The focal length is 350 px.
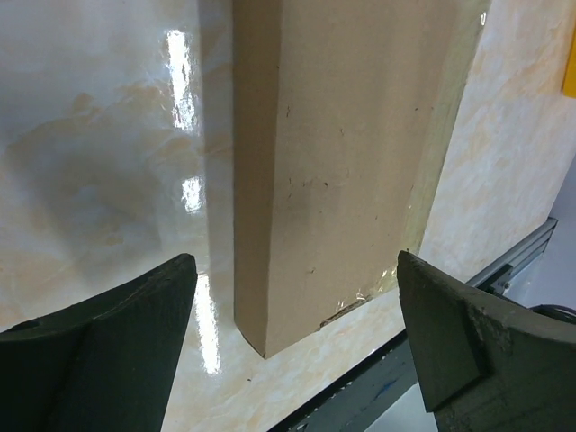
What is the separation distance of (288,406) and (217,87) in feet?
0.856

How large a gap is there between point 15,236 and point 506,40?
346 mm

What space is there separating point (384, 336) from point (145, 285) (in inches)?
12.35

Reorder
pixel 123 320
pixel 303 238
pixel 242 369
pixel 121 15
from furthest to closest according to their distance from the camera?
pixel 242 369 > pixel 303 238 > pixel 121 15 > pixel 123 320

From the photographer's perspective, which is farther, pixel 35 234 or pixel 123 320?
pixel 35 234

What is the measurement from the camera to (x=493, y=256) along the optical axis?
51.1cm

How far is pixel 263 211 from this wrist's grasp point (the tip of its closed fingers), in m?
0.026

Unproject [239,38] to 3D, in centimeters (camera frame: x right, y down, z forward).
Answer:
(-2.1, -7.0, 13.6)

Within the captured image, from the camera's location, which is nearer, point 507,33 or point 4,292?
point 4,292

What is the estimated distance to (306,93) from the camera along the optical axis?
0.133 metres

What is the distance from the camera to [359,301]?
8.94 inches

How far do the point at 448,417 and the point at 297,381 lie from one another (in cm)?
20.9

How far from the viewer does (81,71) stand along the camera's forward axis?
112mm

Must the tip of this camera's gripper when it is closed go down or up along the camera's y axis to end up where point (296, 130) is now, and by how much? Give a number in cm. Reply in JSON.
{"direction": "up", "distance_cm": 5.3}

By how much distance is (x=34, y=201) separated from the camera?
119mm

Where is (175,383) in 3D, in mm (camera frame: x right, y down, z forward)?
(-67, 95, 197)

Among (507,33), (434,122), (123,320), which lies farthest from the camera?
(507,33)

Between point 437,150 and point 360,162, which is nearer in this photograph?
point 360,162

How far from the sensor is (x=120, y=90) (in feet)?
0.399

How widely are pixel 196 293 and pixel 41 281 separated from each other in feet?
0.227

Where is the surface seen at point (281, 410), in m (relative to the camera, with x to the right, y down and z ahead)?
(-0.009, 0.161, 0.290)

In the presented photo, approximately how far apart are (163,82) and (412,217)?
16.6 centimetres

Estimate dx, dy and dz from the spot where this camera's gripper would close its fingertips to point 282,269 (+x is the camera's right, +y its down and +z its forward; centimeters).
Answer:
(-0.6, 0.6, 1.6)

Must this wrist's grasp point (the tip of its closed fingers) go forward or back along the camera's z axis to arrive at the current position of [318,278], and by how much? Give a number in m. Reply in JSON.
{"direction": "forward", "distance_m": 0.037}

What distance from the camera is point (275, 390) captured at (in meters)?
0.270

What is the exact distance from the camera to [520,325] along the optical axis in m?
0.073

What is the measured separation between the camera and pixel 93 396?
74mm
